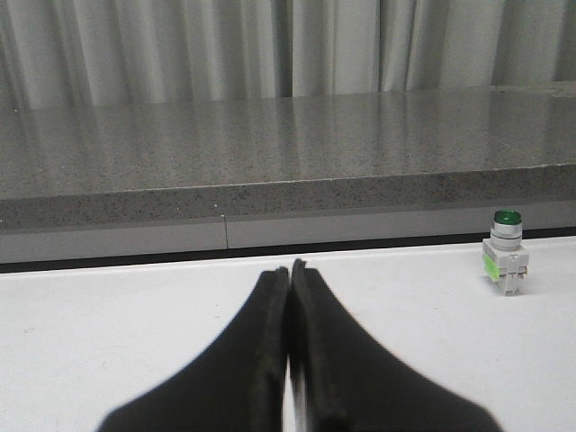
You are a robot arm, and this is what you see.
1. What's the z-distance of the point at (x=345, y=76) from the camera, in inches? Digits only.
44.6
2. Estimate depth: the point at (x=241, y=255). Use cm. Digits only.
55.2
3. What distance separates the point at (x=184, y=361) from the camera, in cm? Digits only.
37.9
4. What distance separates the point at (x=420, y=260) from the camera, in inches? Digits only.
20.4
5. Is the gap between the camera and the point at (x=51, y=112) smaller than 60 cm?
no
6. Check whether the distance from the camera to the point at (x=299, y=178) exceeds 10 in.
yes
